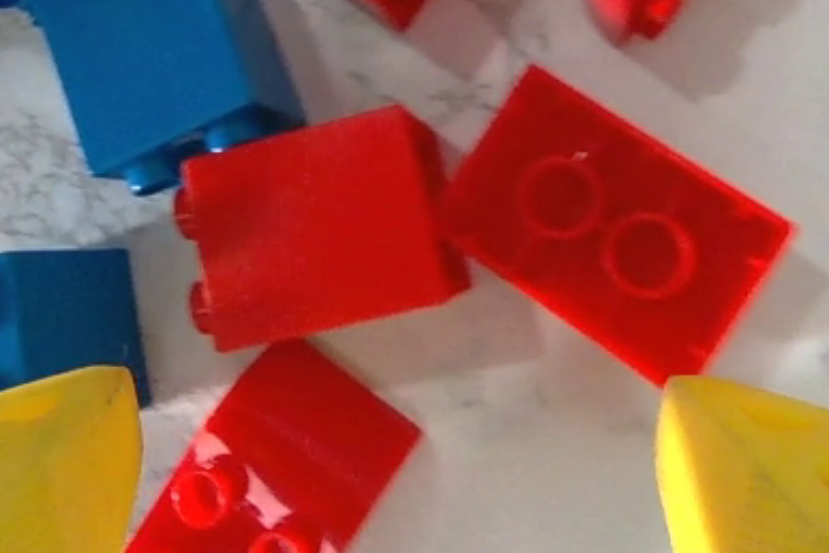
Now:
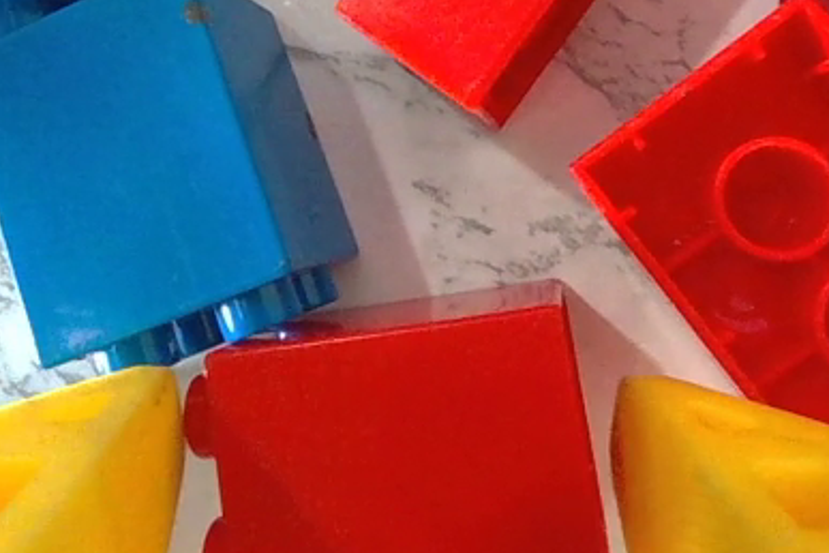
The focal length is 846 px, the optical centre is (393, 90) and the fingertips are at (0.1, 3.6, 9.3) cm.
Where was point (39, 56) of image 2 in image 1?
out of view
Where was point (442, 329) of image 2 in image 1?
[336, 129]
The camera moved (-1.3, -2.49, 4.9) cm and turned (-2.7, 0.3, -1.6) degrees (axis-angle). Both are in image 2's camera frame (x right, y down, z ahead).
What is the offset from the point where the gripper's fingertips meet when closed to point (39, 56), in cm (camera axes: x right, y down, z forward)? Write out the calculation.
Same point in image 1: out of view, so can't triangulate
Depth by eye ~ 9.8 cm
Right of the camera = (x - centre x) * depth / focal length = (39 - 393) * 9.8 / 846 = -4.1 cm
Down from the camera = (y - centre y) * depth / focal length = (56 - 90) * 9.8 / 846 = -0.4 cm
Offset = (right, down, depth) - fingertips = (-4.1, -0.4, 9.8) - (0.1, 3.6, 9.3) = (-4.2, -4.0, 0.5) cm
Between the fingers? no
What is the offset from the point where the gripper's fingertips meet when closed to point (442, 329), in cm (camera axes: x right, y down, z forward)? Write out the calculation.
Same point in image 1: (336, 129)
Lens distortion: small
Corrected for the turn = (336, 129) rotated by (2.7, -0.3, 1.6) degrees = (331, 87)
Disparity in y = 87 - 329 = -242 px
Pixels from centre = 87 - 90 = -3 px
Depth = (focal length * move down - pixels from centre * move ahead) / disparity = (846 * (-2.49) - (-3) * 4.9) / (-242) = (-2106.54 - (-14.7)) / (-242) = -2091.84 / (-242) = 8.6 cm
Right of the camera = (x - centre x) * depth / focal length = (442 - 393) * 8.6 / 846 = 0.5 cm
Down from the camera = (y - centre y) * depth / focal length = (329 - 90) * 8.6 / 846 = 2.4 cm
Offset = (right, down, depth) - fingertips = (0.5, 2.4, 8.6) - (0.1, 3.6, 9.3) = (0.4, -1.2, -0.7) cm
Between the fingers? maybe
